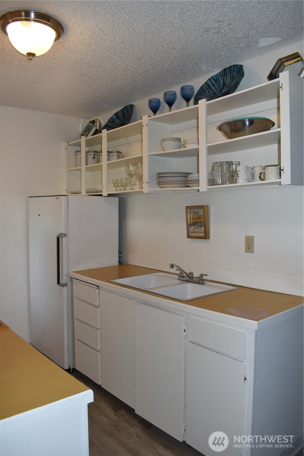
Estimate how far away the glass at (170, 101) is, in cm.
261.9
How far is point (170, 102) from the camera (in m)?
2.57
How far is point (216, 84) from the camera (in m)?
2.27
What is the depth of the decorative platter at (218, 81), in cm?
232.1
